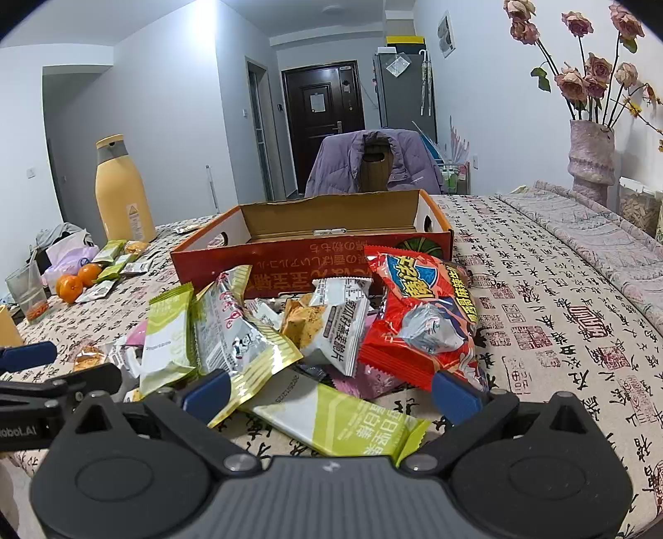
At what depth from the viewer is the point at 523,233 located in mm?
464

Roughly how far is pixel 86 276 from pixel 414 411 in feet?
2.00

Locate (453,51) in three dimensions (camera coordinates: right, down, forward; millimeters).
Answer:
(870, -1784, 1554)

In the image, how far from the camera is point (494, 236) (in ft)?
1.49

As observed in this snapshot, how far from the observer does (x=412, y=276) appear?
0.25 meters

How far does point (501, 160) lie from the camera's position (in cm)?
131.1

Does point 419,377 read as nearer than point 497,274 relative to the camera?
Yes

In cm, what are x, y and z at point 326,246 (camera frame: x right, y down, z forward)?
(-0.6, -5.4, 31.1)

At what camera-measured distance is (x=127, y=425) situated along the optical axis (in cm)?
6.0

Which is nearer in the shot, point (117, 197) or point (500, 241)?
point (500, 241)

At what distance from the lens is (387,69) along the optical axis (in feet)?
7.84

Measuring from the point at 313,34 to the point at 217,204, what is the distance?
3100 mm

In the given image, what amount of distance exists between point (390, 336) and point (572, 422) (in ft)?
0.42

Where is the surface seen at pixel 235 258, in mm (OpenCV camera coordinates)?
(-108, -45, 331)

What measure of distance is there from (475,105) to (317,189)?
1.20 metres

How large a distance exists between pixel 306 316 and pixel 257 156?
3600 mm

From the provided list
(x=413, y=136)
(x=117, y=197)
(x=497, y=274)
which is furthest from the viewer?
(x=413, y=136)

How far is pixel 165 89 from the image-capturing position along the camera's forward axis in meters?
2.19

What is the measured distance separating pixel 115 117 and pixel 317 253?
3.66 m

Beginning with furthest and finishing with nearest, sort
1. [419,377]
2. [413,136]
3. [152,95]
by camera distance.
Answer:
[152,95] → [413,136] → [419,377]

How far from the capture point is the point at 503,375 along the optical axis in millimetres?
208

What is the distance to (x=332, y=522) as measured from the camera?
0.04m
